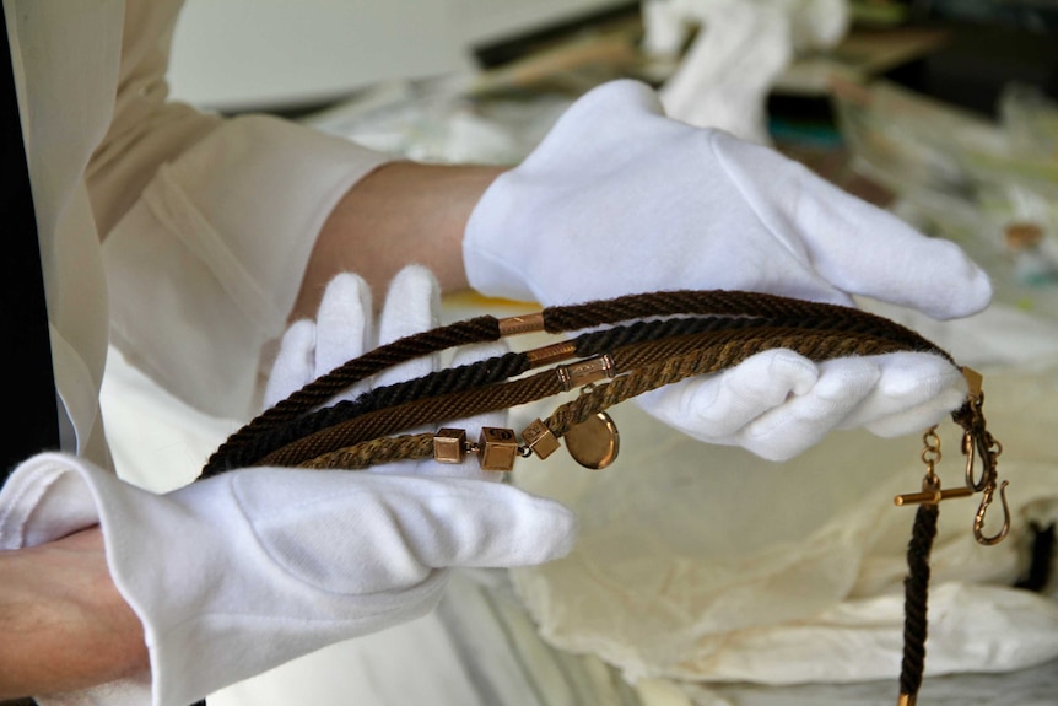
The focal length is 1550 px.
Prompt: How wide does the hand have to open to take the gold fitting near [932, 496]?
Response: 0.005 metres

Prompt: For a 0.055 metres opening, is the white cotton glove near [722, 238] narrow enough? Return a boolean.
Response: False

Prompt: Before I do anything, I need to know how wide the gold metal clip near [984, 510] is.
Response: 0.013 metres

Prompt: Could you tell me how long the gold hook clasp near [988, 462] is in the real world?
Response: 0.064 metres

